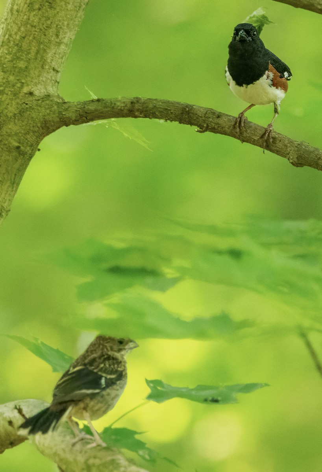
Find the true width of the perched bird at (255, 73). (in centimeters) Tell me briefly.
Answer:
roughly 7.1 cm
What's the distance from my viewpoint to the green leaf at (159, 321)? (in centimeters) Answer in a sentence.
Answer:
I'd estimate 67.4 cm.
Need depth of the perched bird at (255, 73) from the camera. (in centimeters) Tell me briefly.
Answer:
Somewhere near 91.1 cm.
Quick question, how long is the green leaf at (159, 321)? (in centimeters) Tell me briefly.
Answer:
Best guess, 15.4 cm.
